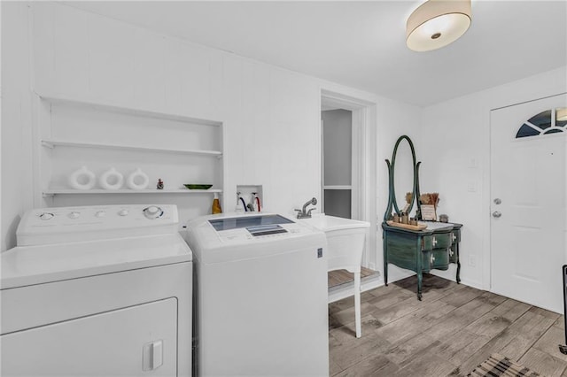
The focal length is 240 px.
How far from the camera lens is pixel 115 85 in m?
1.53

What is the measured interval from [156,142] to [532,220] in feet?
11.4

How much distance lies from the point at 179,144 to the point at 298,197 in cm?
110

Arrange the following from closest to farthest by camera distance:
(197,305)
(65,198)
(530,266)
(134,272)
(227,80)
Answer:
(134,272)
(197,305)
(65,198)
(227,80)
(530,266)

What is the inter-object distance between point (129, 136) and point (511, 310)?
3584 millimetres

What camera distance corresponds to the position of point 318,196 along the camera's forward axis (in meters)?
2.36

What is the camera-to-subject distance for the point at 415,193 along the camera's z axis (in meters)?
3.11

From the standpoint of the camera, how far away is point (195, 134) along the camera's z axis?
1860mm

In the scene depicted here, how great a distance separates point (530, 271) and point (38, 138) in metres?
4.07

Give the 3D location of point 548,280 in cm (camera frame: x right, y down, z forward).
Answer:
(249, 86, 223)

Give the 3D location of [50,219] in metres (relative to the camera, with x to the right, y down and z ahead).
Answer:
(-1.07, 0.14, 1.10)

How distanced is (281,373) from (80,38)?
86.1 inches

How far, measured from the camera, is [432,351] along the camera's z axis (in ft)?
5.56

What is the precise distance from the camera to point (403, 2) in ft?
4.51

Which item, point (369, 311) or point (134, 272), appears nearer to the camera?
point (134, 272)

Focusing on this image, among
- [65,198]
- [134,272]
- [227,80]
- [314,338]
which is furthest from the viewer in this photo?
[227,80]

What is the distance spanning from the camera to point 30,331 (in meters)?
0.74

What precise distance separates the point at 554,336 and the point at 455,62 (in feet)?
7.61

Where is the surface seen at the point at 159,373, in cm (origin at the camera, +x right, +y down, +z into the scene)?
(-47, 71, 91)

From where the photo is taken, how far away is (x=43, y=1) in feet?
4.48

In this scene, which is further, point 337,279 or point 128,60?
point 337,279

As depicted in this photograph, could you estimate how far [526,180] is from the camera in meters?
2.37
